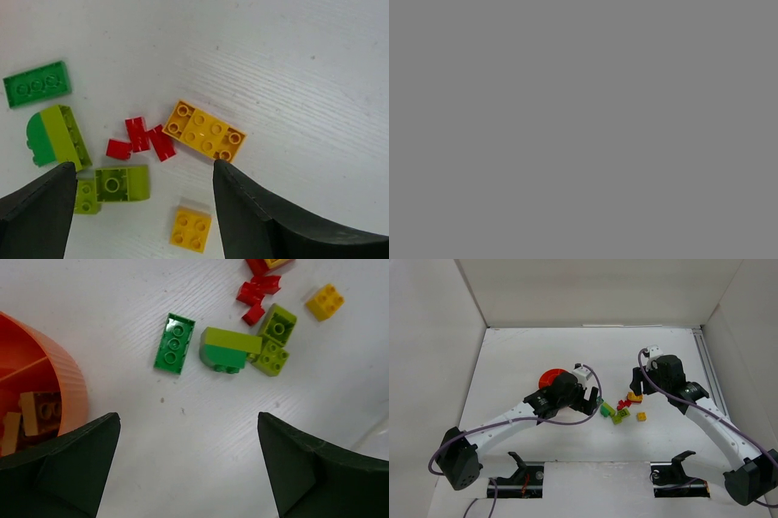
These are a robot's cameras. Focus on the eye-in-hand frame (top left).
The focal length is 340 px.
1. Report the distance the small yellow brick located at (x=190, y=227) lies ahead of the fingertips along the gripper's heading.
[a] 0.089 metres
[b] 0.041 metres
b
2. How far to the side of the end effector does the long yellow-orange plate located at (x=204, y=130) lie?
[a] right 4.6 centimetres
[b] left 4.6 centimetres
a
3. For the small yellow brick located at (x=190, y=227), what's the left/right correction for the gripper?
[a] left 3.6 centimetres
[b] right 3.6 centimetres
b
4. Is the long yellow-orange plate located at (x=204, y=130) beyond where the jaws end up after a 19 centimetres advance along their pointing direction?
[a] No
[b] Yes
a
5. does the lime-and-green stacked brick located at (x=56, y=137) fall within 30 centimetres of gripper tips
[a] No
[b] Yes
b
